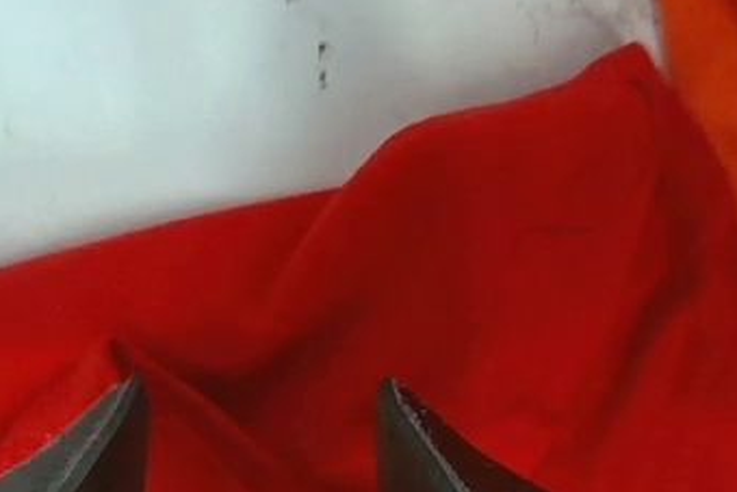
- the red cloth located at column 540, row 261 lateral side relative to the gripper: Right.
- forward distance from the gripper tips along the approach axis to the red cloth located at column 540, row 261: 1.0 inches.
